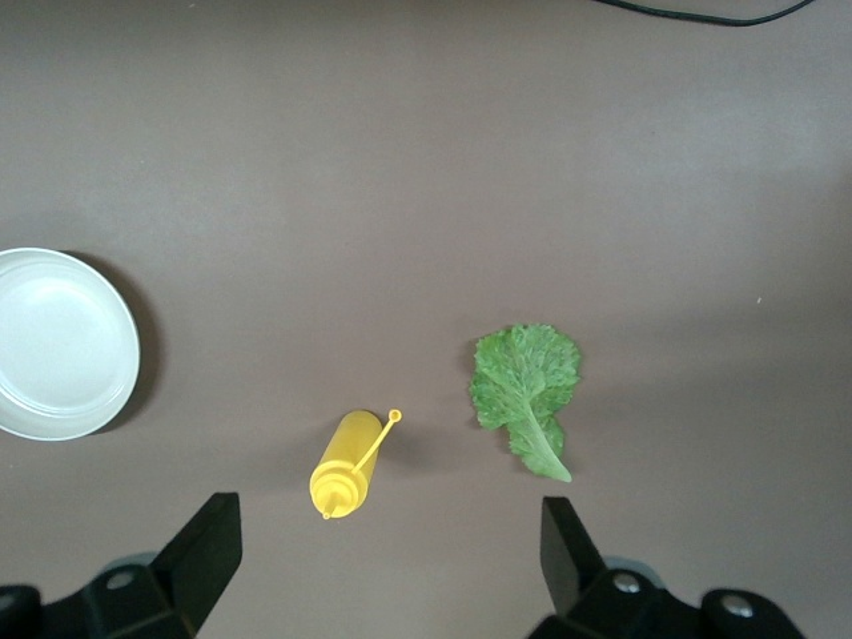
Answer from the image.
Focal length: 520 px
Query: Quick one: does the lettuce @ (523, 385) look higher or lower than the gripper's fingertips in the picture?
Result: higher
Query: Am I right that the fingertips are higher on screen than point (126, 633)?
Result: yes
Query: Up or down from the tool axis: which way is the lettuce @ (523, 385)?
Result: down
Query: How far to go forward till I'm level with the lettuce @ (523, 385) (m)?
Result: about 0.361m
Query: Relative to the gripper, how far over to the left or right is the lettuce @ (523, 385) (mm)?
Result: right 111mm
